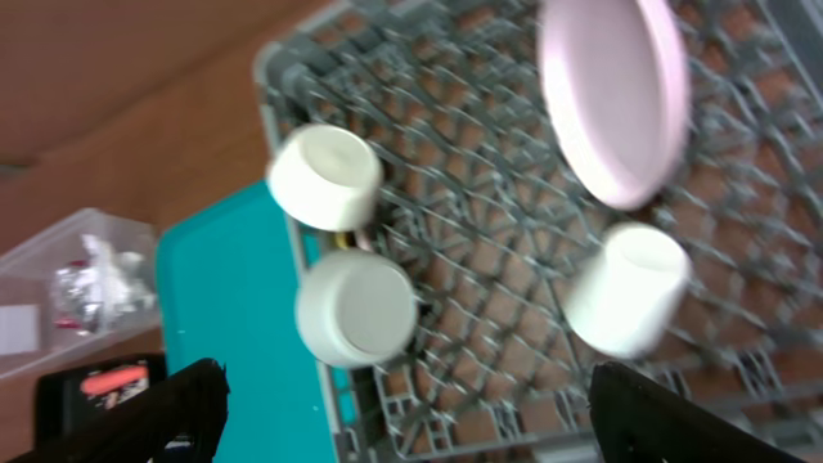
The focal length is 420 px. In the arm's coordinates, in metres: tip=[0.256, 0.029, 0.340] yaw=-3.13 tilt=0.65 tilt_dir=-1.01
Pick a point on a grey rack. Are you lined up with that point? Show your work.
Grey rack: at (409, 71)
Going straight down, the gripper lands at: (535, 304)
Offset right in the image ≈ -0.135 m
Offset up in the image ≈ 0.263 m
Image right, in the arm's axes = (cos(yaw), sin(yaw)) = (cos(-3.13), sin(-3.13)) = (-1.000, -0.012)
Image up, in the arm's axes = (-sin(yaw), cos(yaw)) = (0.012, -1.000)
Move = offset right × image right + offset up × image up = -0.135 × (-1.000, -0.012) + 0.263 × (0.012, -1.000) = (0.138, -0.261) m
Target = tip + move = (0.256, 0.029) + (0.138, -0.261) = (0.394, -0.232) m
Distance to move = √(0.138² + (-0.261)²) = 0.295 m
Lined up (within 0.02 m)? 0.295 ≥ 0.02, so no
